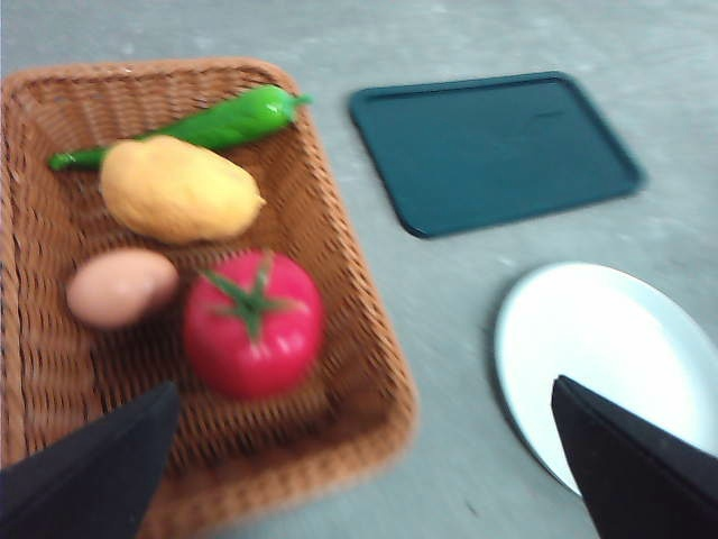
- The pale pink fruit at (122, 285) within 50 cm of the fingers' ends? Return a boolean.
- True
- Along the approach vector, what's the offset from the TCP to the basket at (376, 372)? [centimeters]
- 14.7 cm.
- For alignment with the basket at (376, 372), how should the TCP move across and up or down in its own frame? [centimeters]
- 0.4 cm right, 8.5 cm down.
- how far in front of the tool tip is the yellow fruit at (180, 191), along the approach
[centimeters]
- 19.7 cm.
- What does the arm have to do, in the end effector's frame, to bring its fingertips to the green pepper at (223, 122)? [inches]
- 3.9 in left, 1.7 in up, 10.2 in forward.
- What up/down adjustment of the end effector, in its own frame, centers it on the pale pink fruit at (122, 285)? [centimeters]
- 3.9 cm down.
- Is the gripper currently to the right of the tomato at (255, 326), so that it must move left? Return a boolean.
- True
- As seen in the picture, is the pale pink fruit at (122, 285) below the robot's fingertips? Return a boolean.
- False.
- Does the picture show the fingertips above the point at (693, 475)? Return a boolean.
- True.
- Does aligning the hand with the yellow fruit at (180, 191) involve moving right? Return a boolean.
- False
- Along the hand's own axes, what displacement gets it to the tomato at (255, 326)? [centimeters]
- 5.8 cm left, 4.7 cm down, 12.8 cm forward.
